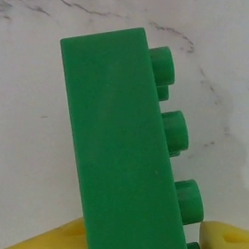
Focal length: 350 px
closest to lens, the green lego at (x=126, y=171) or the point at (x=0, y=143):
green lego at (x=126, y=171)
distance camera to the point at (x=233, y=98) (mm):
109
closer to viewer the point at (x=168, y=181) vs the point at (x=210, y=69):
point at (x=168, y=181)
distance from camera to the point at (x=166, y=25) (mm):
117
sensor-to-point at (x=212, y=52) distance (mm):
113
